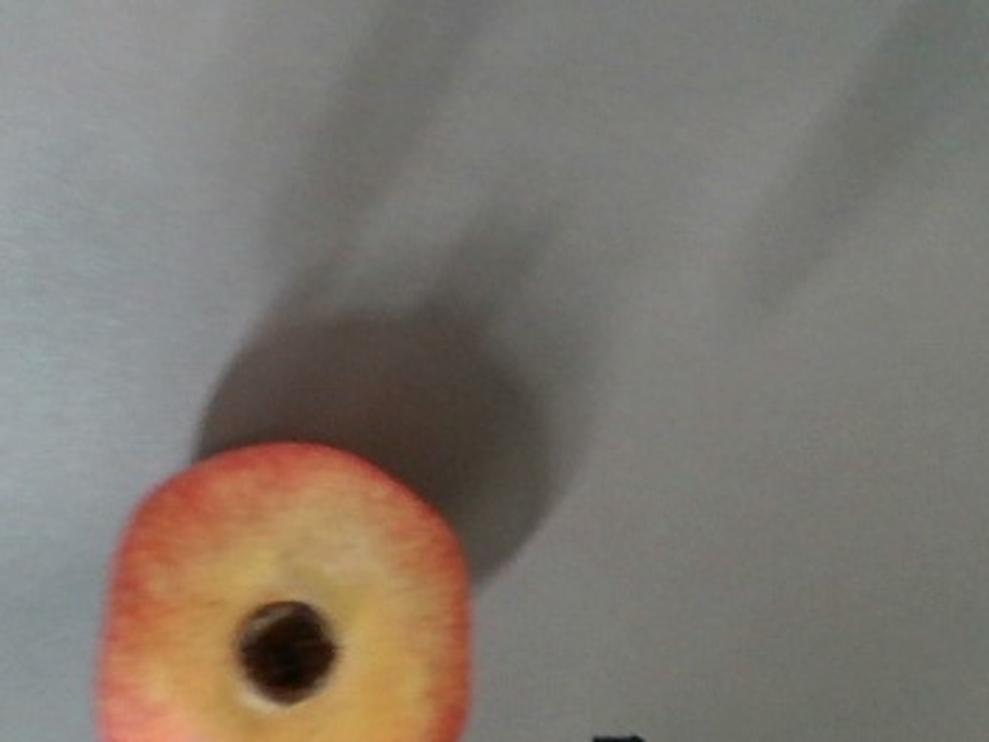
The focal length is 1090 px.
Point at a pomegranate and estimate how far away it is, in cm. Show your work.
Location: (282, 639)
Edges: (103, 642), (469, 652)
Size in pixels = sqrt((469 - 103)**2 + (652 - 642)**2) = 366 px
True size ~ 6.5 cm
Depth = focal length * true size / size in pixels = 1090 * 6.5 / 366 = 19.4 cm
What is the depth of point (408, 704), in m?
0.189
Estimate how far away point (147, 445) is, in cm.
23.9
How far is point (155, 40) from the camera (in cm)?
20.1
